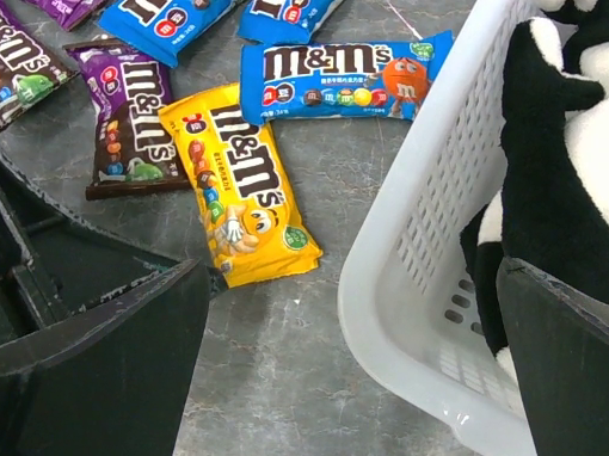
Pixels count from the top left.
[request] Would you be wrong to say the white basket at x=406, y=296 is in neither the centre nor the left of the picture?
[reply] No
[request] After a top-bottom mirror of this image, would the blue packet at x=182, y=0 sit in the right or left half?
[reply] Left
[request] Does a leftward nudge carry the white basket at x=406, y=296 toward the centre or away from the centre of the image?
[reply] Toward the centre
